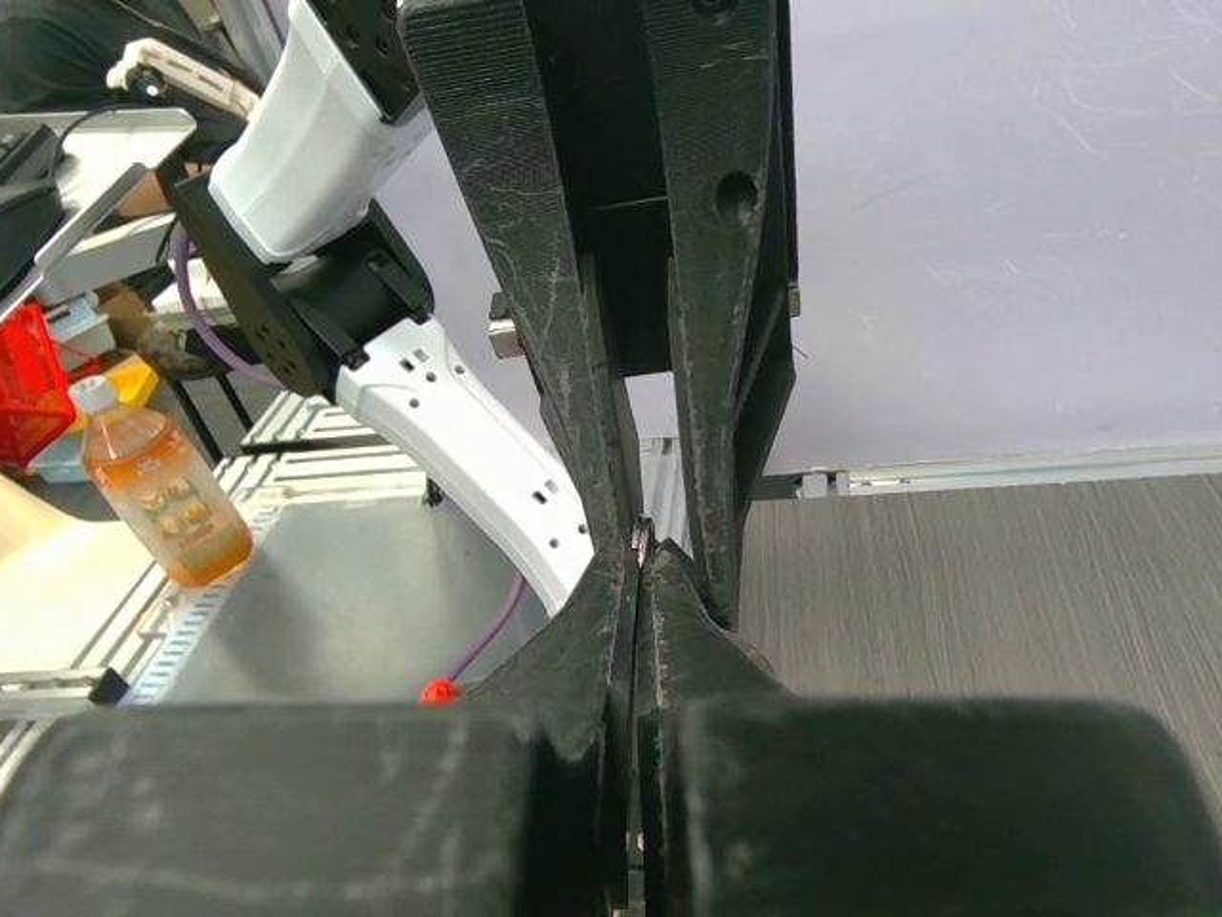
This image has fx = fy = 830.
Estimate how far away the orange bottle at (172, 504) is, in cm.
70.1
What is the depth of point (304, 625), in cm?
69.6
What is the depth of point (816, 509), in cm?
69.2
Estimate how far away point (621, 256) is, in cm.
17.2
